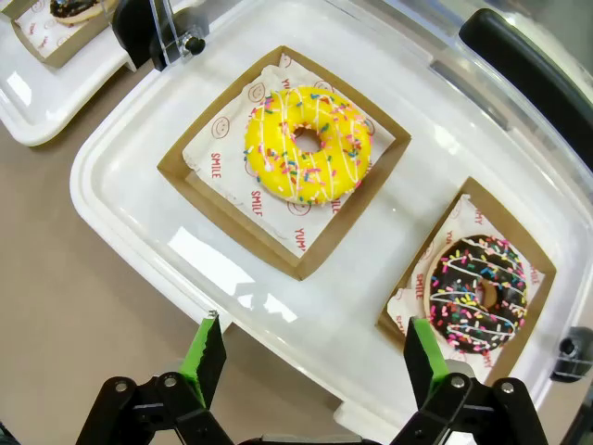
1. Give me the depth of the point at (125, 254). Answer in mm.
216 mm
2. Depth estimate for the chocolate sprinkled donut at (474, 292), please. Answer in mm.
223 mm
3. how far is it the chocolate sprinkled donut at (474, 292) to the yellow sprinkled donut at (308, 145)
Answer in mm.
167 mm
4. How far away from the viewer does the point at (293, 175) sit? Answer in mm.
225 mm
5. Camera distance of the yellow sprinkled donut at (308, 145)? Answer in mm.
248 mm
